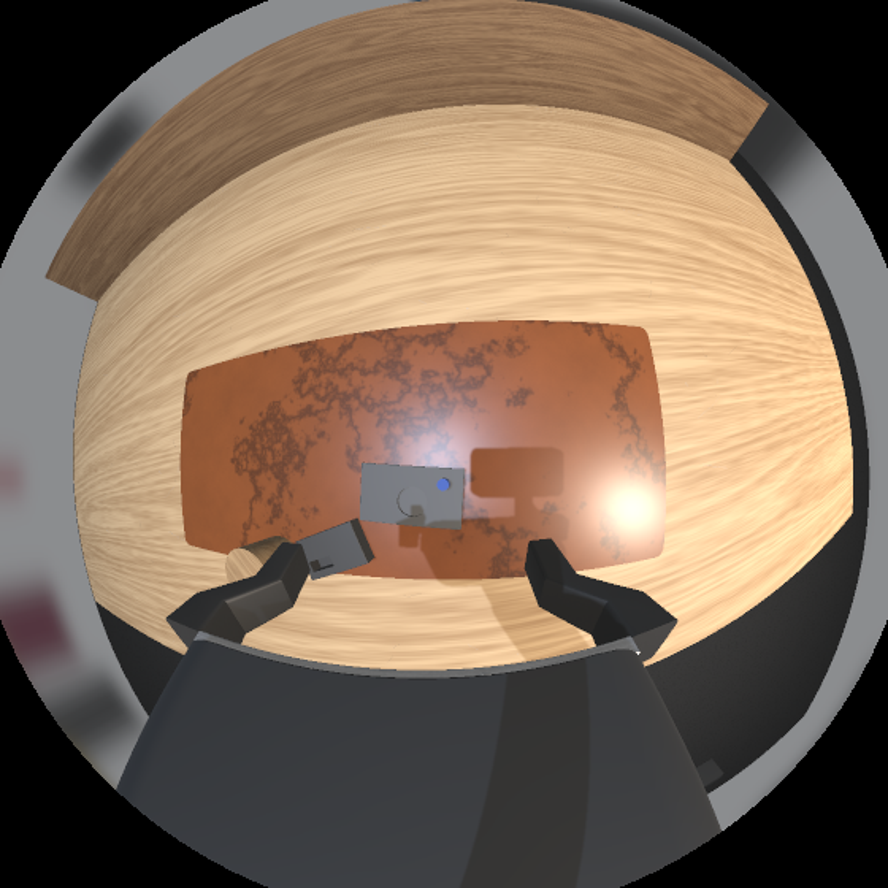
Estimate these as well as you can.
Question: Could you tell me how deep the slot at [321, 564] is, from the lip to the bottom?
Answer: Approximately 1.6 centimeters.

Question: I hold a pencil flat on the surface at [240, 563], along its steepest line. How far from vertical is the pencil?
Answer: Approximately 90°.

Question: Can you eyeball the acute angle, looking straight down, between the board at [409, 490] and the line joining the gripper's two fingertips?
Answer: Approximately 5°.

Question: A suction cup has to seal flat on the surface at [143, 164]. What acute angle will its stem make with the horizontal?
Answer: Approximately 0°.

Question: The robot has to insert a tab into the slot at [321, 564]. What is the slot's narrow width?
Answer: Approximately 1.1 centimeters.

